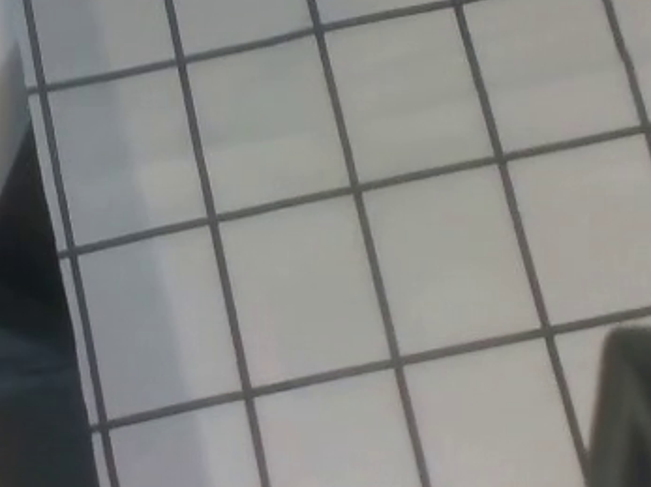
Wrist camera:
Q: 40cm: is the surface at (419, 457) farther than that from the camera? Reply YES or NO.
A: NO.
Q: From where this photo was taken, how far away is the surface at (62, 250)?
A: About 30.8cm from the camera.
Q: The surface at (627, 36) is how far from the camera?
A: Roughly 32.0cm from the viewpoint.
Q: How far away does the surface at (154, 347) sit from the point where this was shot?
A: I'd estimate 30.3cm.
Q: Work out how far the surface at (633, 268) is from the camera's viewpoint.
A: 30.7cm, roughly.
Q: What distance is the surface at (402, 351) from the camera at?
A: About 30.3cm from the camera.
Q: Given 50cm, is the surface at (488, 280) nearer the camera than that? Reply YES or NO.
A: YES.
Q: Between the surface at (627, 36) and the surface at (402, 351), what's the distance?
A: That's roughly 10.8cm.
